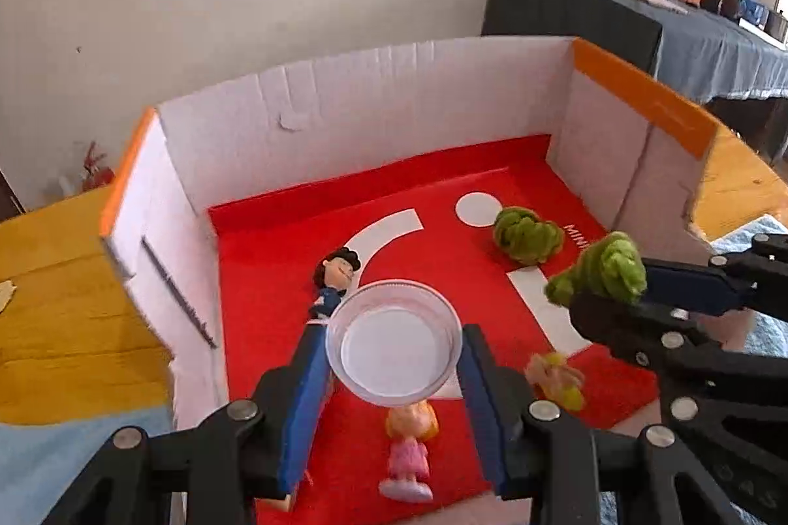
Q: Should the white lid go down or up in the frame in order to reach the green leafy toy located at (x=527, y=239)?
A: Up
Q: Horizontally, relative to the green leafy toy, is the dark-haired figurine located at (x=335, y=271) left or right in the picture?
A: Left
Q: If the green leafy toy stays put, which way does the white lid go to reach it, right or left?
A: Right
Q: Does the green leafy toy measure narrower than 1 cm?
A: No
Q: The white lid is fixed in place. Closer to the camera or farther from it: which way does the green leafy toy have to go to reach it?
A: Closer
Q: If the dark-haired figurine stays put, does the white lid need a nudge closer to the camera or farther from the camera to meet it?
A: Farther
